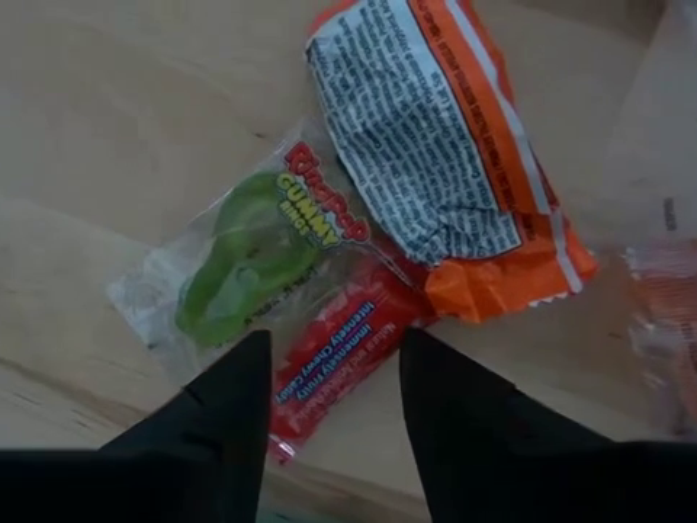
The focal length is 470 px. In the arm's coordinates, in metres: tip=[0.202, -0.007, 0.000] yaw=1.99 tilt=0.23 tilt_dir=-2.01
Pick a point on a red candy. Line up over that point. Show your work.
Red candy: at (339, 353)
Going straight down, the gripper lands at: (328, 335)
Gap right in the picture ~ 0.002 m
Gap up in the picture ~ -0.004 m
Picture right, in the arm's axes = (cos(yaw), sin(yaw)) = (cos(1.99), sin(1.99)) = (-0.407, 0.913)
Picture up, in the arm's axes = (-sin(yaw), cos(yaw)) = (-0.913, -0.407)
Move = gap right * picture right + gap up * picture up = 0.002 * (-0.407, 0.913) + (-0.004) * (-0.913, -0.407) = (0.003, 0.003) m
Goal = tip + move = (0.202, -0.007) + (0.003, 0.003) = (0.205, -0.004) m
Distance to move = sqrt(0.003**2 + 0.003**2) = 0.004 m
Lined up before moving (within 0.02 m)? 0.004 < 0.02, so yes
